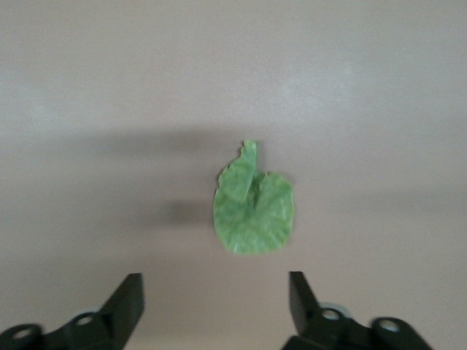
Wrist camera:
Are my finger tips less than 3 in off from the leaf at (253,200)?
no
